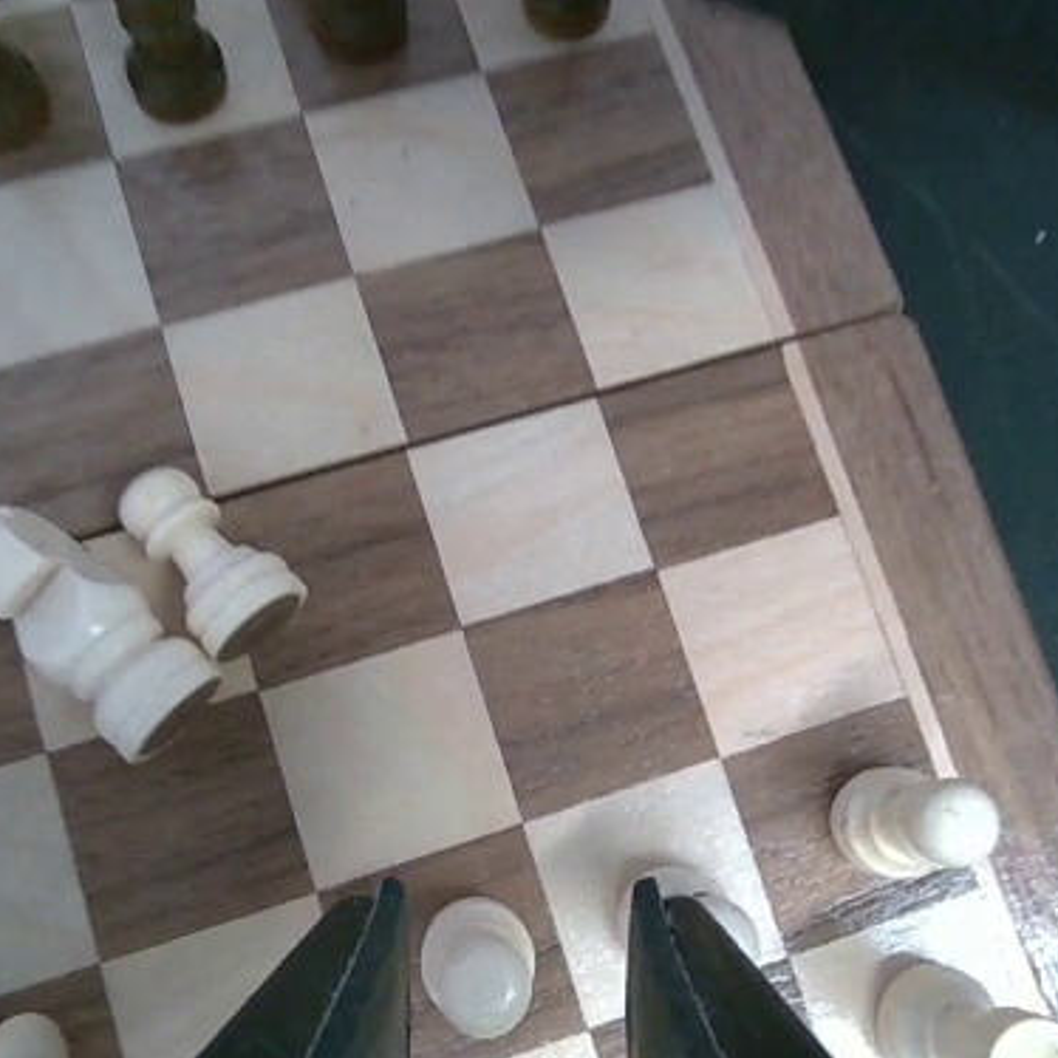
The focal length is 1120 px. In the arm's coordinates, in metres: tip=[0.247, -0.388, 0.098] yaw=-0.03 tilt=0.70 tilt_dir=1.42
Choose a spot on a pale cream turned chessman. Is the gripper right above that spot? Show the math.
Pale cream turned chessman: at (244, 592)
Going straight down, the gripper lands at: (491, 921)
Gap right in the image ≈ -0.033 m
Gap up in the image ≈ 0.042 m
Image right, in the arm's axes = (cos(yaw), sin(yaw)) = (cos(-0.03), sin(-0.03)) = (1.000, -0.030)
Image up, in the arm's axes = (-sin(yaw), cos(yaw)) = (0.030, 1.000)
Move = gap right · image right + gap up · image up = -0.033 · (1.000, -0.030) + 0.042 · (0.030, 1.000) = (-0.032, 0.043) m
Target = tip + move = (0.247, -0.388) + (-0.032, 0.043) = (0.215, -0.345) m
Distance to move = √((-0.032)² + 0.043²) = 0.054 m
Lined up (within 0.02 m)? 0.054 ≥ 0.02, so no
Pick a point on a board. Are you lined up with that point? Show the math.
Board: at (451, 306)
Going straight down, the gripper lands at: (491, 921)
Gap right in the image ≈ -0.006 m
Gap up in the image ≈ 0.091 m
Image right, in the arm's axes = (cos(yaw), sin(yaw)) = (cos(-0.03), sin(-0.03)) = (1.000, -0.030)
Image up, in the arm's axes = (-sin(yaw), cos(yaw)) = (0.030, 1.000)
Move = gap right · image right + gap up · image up = -0.006 · (1.000, -0.030) + 0.091 · (0.030, 1.000) = (-0.003, 0.091) m
Target = tip + move = (0.247, -0.388) + (-0.003, 0.091) = (0.244, -0.297) m
Distance to move = √((-0.003)² + 0.091²) = 0.091 m
Lined up (within 0.02 m)? 0.091 ≥ 0.02, so no
